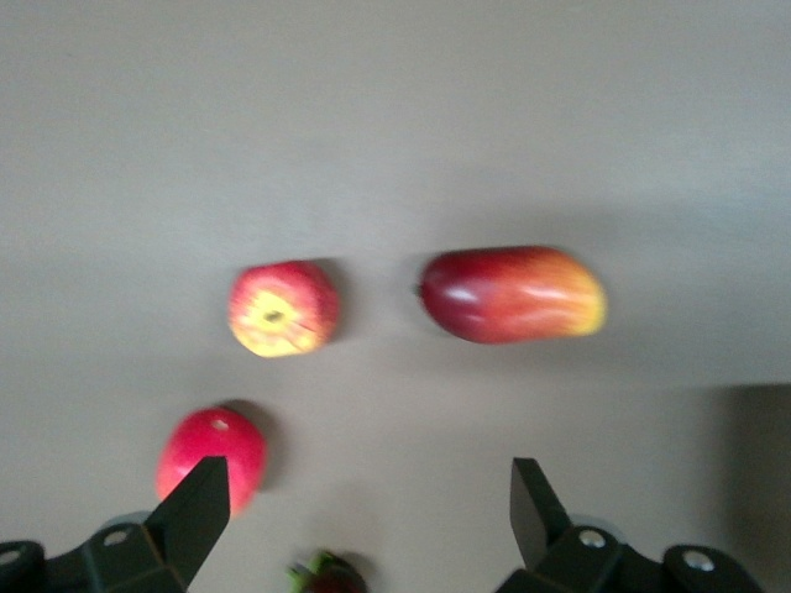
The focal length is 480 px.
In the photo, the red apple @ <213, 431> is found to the left of the gripper.
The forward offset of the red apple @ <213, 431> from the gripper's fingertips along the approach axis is 16.7 cm.
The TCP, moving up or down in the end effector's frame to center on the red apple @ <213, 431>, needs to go 4.4 cm down.
